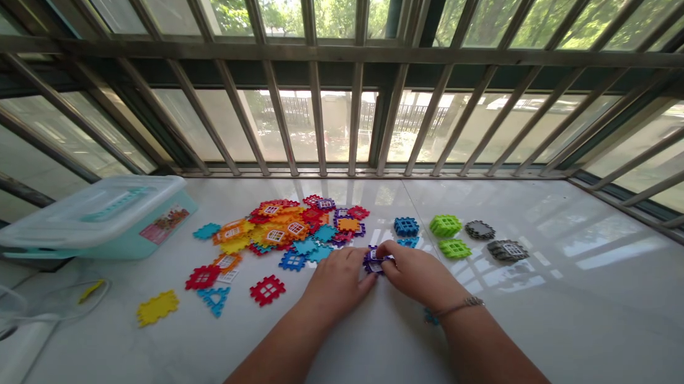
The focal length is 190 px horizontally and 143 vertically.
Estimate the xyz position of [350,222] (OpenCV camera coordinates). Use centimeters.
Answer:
(2.1, 10.0, 46.7)

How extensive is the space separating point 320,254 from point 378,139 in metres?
0.480

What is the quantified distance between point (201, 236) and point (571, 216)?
1.192 m

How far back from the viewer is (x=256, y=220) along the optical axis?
47.6cm

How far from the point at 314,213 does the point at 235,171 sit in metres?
0.366

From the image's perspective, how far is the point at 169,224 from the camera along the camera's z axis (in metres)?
0.460

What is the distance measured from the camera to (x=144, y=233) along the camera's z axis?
1.329 feet

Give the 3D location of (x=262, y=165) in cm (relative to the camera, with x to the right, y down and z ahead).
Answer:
(-26.1, -11.6, 64.7)

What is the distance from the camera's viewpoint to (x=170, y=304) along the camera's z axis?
1.110 feet

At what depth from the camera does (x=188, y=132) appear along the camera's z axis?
1799 mm

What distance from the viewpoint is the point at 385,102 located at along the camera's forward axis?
0.537 metres

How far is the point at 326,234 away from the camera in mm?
453

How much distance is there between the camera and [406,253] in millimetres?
314

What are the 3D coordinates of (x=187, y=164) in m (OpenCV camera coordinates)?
(-0.547, -0.129, 0.698)

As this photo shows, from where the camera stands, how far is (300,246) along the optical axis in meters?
0.429
